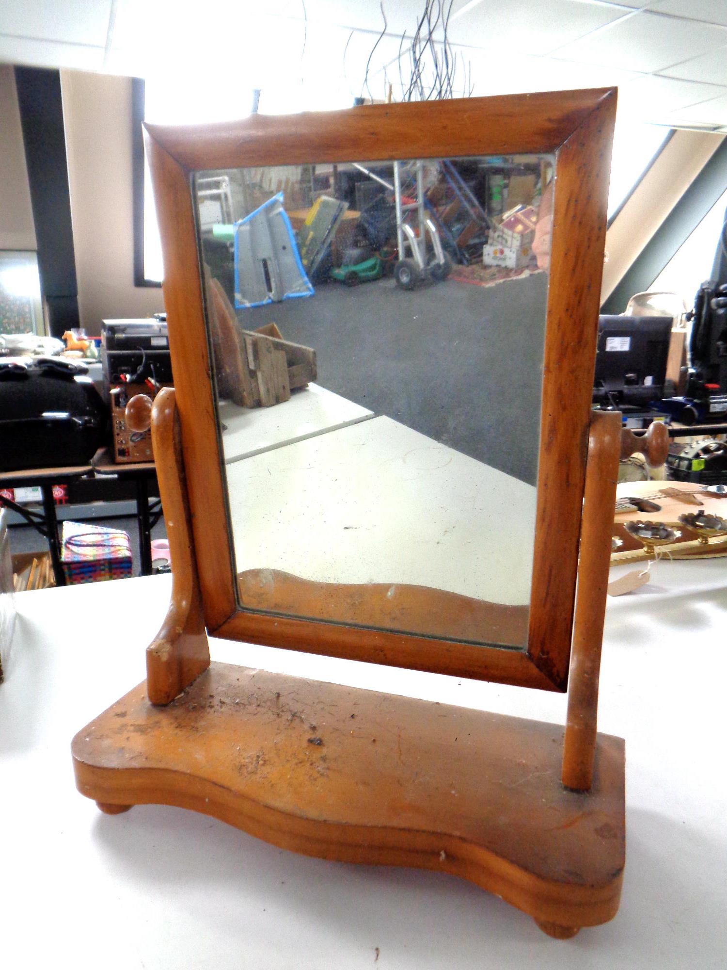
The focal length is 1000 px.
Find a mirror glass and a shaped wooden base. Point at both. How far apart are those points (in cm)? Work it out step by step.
Mirror glass: pixel (383, 388), depth ≈ 83.8 cm
Shaped wooden base: pixel (375, 784), depth ≈ 79.1 cm
Difference in the image plane ≈ 31.9 cm
Depth difference = 83.8 - 79.1 = 4.7 cm
Distance = sqrt(difference in the image plane^2 + depth difference^2) = sqrt(31.9^2 + 4.7^2) = 32.2 cm
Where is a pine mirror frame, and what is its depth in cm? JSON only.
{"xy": [561, 374], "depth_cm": 75.1}
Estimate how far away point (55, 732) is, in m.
0.951
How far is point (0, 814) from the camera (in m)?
0.839
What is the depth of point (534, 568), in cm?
81.0
